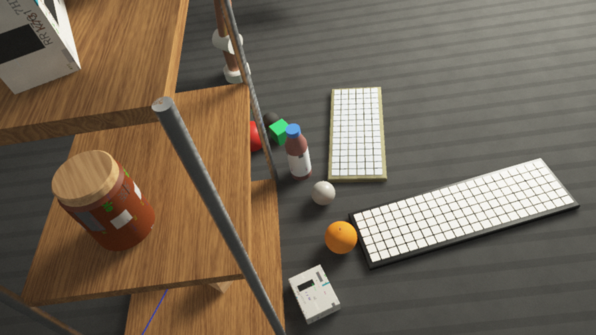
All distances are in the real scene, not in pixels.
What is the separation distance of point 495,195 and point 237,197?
1.832ft

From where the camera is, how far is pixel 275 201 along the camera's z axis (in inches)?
36.82

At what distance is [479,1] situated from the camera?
51.99 inches

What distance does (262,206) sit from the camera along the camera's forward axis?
93.2 centimetres

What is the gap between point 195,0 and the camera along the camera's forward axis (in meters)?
1.549

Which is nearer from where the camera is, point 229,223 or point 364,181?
point 229,223

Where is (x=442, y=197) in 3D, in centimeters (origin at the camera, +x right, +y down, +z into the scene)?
(30.1, 6.2, 89.0)

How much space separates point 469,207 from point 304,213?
338mm

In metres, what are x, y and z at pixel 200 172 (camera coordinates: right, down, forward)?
(-0.082, 0.004, 0.361)

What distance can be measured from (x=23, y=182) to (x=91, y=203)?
76.2 centimetres

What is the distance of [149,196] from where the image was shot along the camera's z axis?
2.045 ft

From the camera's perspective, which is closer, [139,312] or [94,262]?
[94,262]

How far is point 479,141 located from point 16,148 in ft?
3.959

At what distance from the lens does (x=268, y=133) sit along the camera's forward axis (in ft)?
3.569

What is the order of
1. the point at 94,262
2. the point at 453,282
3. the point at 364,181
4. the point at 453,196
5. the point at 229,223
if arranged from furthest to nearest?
the point at 364,181 > the point at 453,196 > the point at 453,282 > the point at 94,262 > the point at 229,223

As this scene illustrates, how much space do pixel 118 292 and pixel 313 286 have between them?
1.193ft

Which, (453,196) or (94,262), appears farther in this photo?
(453,196)

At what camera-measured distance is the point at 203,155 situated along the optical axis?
65.9 cm

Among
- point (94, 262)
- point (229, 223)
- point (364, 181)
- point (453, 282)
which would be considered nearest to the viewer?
point (229, 223)

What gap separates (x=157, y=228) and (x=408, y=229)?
0.491m

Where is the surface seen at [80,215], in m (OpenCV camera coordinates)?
(-0.252, 0.055, 0.495)

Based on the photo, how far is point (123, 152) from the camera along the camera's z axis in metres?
0.687

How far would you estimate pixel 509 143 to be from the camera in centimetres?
97.1
